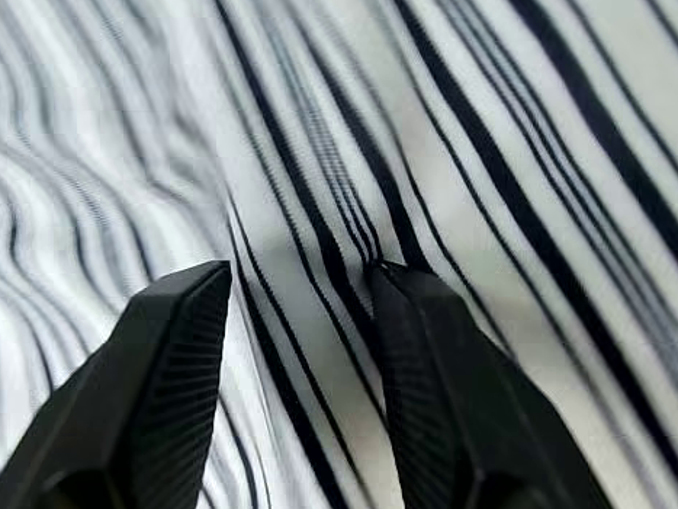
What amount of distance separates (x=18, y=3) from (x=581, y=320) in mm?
178

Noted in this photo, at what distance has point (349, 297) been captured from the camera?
0.331 feet

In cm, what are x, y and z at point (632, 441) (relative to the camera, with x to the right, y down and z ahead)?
(5.6, 3.6, 8.8)

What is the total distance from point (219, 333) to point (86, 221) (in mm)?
76

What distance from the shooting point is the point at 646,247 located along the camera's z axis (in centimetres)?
8.6

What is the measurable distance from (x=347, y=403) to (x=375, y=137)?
61mm

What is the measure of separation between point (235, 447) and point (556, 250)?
0.289 ft

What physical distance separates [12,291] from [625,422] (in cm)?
17.0

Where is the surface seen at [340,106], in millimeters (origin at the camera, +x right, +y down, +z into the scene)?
(0, -33, 97)

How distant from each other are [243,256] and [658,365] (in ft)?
0.29

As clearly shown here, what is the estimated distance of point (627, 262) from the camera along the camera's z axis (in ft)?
0.28

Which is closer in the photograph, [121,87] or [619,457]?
[619,457]

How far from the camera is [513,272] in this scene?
0.09 meters

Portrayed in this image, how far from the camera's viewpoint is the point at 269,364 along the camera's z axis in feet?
0.35

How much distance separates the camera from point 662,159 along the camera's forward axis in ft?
0.28

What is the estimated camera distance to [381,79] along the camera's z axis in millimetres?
96

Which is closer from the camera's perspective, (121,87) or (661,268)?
(661,268)

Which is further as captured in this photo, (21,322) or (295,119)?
(21,322)

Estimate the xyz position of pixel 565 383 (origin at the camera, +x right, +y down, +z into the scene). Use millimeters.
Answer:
(45, 26, 91)

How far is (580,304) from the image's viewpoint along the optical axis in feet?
0.29

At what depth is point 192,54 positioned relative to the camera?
110 millimetres
